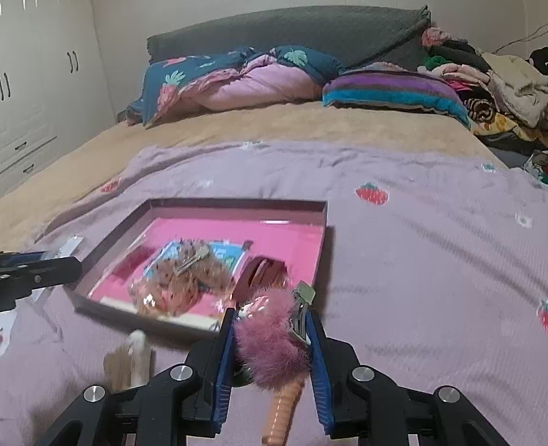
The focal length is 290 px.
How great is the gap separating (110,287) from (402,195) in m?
0.470

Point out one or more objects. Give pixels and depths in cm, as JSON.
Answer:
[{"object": "fuzzy pink hair clip", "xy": [269, 347], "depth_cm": 9.5}]

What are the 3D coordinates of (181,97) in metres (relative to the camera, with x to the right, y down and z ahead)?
(-0.441, -0.609, 1.255)

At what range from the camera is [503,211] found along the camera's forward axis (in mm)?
381

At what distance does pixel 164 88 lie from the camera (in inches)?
48.95

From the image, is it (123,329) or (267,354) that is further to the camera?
(123,329)

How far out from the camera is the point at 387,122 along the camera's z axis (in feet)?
2.962

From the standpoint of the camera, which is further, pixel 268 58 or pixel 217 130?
pixel 268 58

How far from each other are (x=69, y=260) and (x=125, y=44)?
291.1 cm

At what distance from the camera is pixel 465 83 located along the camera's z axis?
1171mm

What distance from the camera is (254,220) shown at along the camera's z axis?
1.427ft

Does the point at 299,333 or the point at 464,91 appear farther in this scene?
the point at 464,91

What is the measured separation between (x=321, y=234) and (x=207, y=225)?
0.176m

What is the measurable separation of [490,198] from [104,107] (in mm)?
3138

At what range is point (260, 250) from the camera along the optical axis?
1.230 feet

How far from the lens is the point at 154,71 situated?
4.250 ft

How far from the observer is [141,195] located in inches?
21.52

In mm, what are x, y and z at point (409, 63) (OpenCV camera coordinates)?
(921, -1111, 1610)
